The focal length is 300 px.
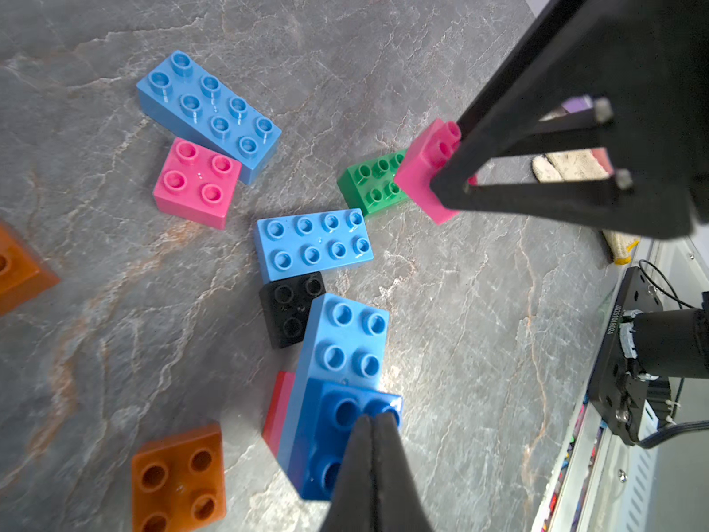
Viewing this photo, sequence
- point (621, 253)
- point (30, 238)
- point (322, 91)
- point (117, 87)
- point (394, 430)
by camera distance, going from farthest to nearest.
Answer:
point (621, 253), point (322, 91), point (117, 87), point (30, 238), point (394, 430)

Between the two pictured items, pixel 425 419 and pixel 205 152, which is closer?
pixel 205 152

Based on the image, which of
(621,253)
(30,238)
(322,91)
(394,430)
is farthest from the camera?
(621,253)

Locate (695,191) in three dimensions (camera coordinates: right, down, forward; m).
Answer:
(0.079, -0.016, 0.065)

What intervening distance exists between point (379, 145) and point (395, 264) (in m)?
0.090

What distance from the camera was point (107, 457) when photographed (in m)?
0.132

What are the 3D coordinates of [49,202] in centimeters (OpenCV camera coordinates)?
(-13.9, -2.7, 14.2)

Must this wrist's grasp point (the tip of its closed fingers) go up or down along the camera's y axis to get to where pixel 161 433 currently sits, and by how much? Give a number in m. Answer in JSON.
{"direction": "down", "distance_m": 0.022}

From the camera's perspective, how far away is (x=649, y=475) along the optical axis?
29.2 centimetres

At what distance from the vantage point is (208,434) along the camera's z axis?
13.4 centimetres

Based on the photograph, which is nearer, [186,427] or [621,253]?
[186,427]

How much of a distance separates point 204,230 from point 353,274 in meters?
0.090

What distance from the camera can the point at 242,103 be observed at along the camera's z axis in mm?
169

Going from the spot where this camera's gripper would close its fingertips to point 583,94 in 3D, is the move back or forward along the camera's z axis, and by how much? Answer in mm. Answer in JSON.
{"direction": "back", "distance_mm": 28}

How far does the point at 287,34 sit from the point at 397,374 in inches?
9.41

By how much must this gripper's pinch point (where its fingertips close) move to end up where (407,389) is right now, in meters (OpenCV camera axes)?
(0.031, 0.027, 0.102)

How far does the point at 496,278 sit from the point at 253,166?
21.0 centimetres

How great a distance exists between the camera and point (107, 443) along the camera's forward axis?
5.23 inches

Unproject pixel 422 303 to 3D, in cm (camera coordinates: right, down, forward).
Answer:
(5.1, 2.5, 21.8)

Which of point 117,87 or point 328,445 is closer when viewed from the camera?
point 328,445

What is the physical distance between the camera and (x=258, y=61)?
20.3 cm

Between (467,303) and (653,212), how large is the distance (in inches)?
6.68

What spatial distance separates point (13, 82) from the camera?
0.478 feet

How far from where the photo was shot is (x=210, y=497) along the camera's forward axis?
0.407 ft

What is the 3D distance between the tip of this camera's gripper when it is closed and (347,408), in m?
0.009

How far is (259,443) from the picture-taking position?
156 mm

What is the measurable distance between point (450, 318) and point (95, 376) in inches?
8.14
